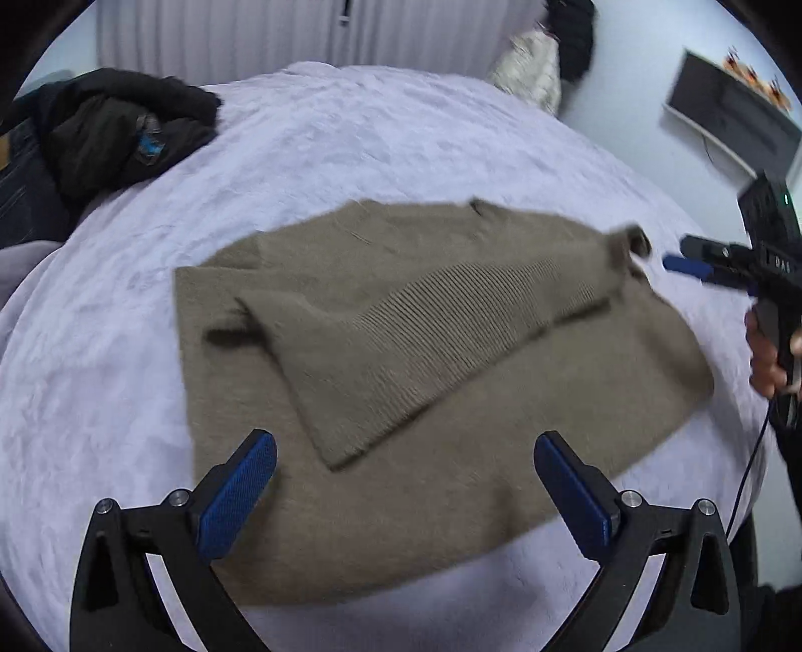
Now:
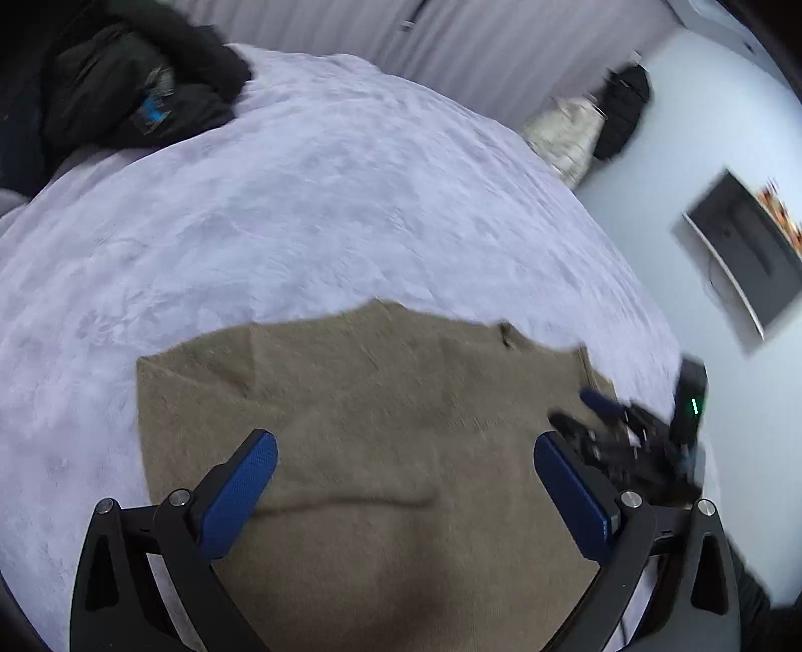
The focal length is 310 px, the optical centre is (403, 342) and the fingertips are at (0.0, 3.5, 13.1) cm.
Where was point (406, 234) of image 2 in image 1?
[376, 163]
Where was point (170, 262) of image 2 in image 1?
[193, 225]
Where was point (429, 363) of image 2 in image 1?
[407, 231]
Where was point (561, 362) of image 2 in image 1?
[542, 221]
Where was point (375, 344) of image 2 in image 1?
[356, 226]
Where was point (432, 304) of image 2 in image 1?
[404, 198]
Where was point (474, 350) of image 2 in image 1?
[449, 220]
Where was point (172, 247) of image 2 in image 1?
[192, 218]
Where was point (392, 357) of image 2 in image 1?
[372, 231]
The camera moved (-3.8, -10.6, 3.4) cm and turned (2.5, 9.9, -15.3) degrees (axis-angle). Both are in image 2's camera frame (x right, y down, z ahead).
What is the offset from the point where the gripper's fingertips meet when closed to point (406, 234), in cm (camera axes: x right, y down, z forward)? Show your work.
Same point in image 1: (376, 163)
Lens distortion: too large to triangulate
Depth ≈ 31.0 cm
Right of the camera ≈ 0.3 cm
Down from the camera ≈ -11.3 cm
From the fingertips = (right, down, depth) - fingertips = (0.3, -11.3, 31.0) - (0.0, 3.5, 13.1) = (0.3, -14.8, 17.9) cm
Would the fingertips close on that exact spot? no
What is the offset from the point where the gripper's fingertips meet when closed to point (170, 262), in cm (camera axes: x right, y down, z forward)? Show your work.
Same point in image 1: (193, 225)
Lens distortion: too large to triangulate
Depth ≈ 18.5 cm
Right of the camera ≈ -18.1 cm
Down from the camera ≈ -6.2 cm
From the fingertips = (right, down, depth) - fingertips = (-18.1, -6.2, 18.5) - (0.0, 3.5, 13.1) = (-18.1, -9.7, 5.4) cm
Would the fingertips close on that exact spot? no
